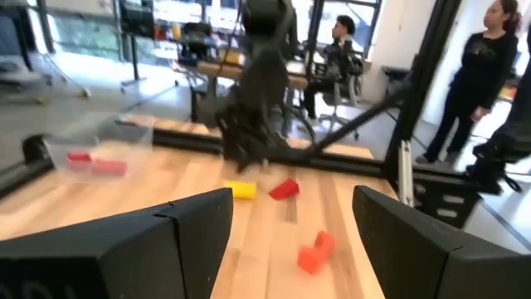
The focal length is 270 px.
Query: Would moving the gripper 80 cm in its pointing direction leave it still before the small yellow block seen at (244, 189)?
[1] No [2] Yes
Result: 1
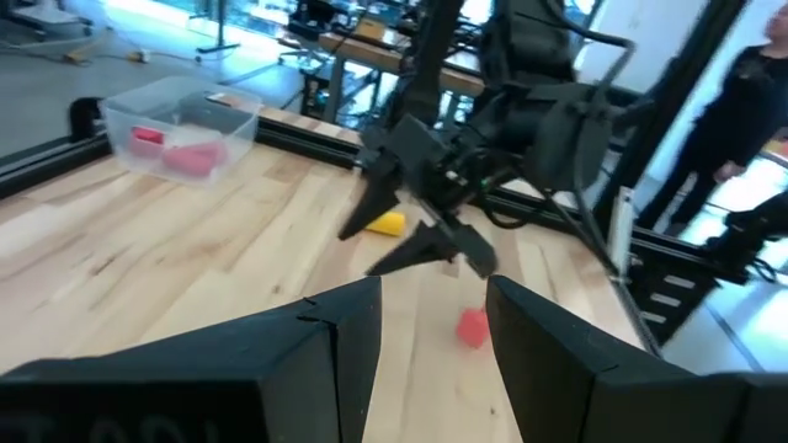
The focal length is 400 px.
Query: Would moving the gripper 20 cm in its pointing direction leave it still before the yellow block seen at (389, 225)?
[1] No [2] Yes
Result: 2
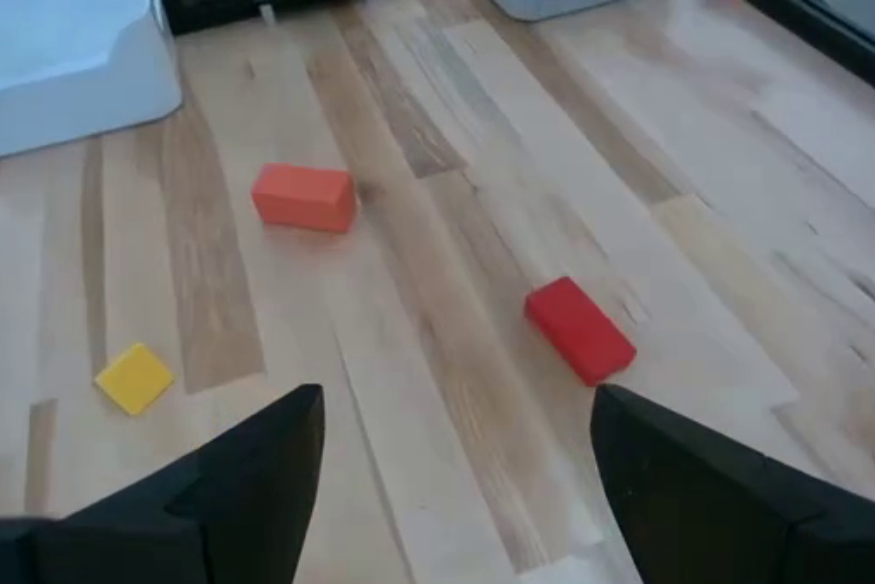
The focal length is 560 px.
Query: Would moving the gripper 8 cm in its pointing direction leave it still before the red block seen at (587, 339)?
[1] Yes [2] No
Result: 1
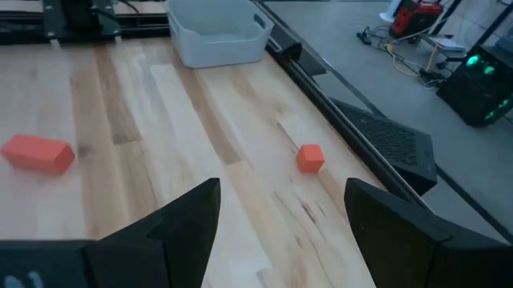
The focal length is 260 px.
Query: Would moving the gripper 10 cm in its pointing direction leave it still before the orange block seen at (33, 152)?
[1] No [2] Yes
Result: 2
